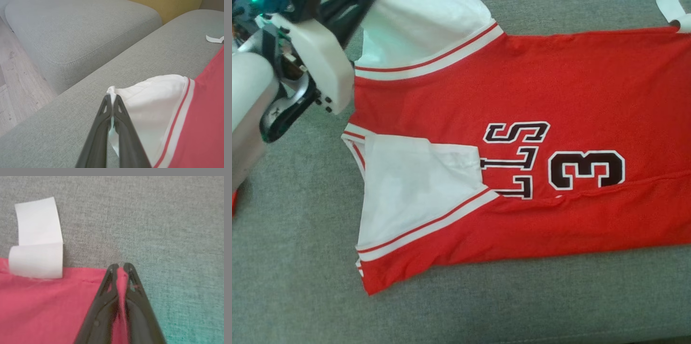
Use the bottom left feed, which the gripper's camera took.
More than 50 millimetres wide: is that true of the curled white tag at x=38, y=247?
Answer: no
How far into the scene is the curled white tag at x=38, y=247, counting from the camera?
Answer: Depth: 102 millimetres.
